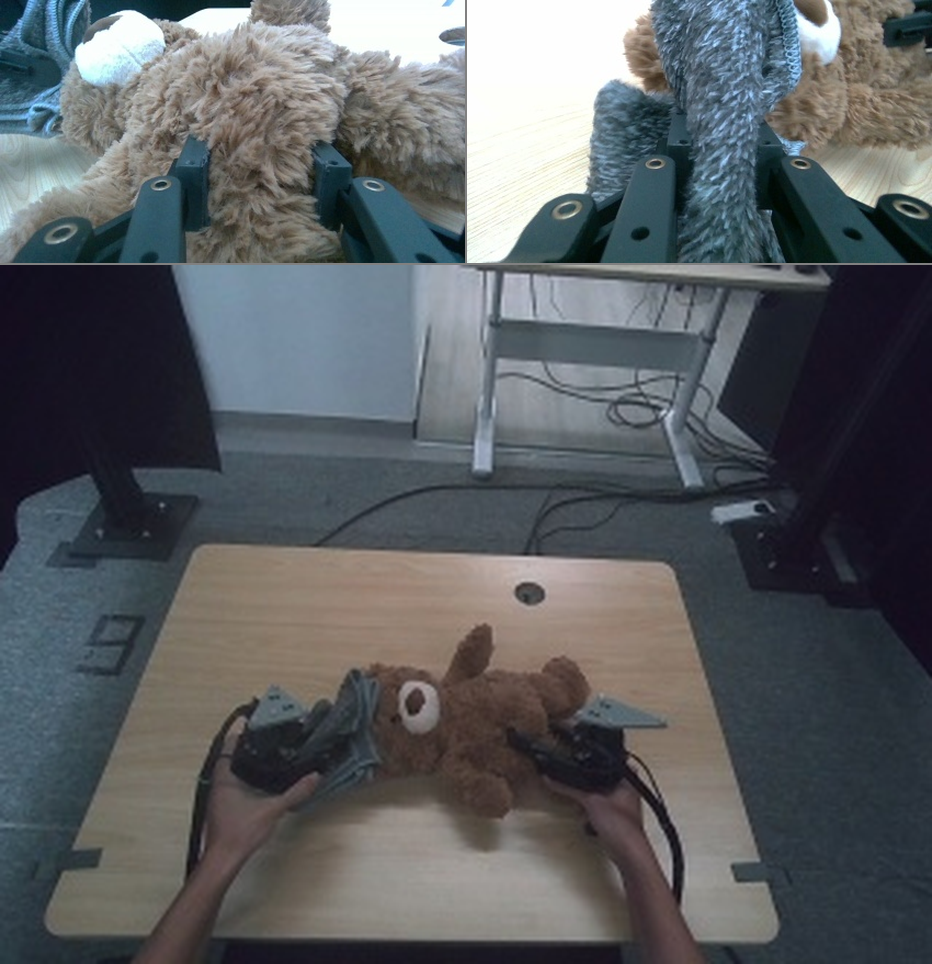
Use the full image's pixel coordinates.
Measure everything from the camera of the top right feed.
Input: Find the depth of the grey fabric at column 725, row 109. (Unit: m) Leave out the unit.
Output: 0.076
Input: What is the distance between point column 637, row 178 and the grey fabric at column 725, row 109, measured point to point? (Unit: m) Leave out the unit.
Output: 0.034
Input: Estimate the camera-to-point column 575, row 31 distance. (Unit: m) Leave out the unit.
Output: 0.269
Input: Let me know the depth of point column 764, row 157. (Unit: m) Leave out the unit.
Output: 0.080
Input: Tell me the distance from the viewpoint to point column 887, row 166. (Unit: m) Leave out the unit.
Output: 0.223
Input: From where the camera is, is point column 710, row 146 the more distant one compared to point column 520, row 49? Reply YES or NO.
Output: NO.
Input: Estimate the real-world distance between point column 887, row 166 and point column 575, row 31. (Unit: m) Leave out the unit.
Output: 0.355
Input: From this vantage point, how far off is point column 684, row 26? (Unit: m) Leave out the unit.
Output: 0.088
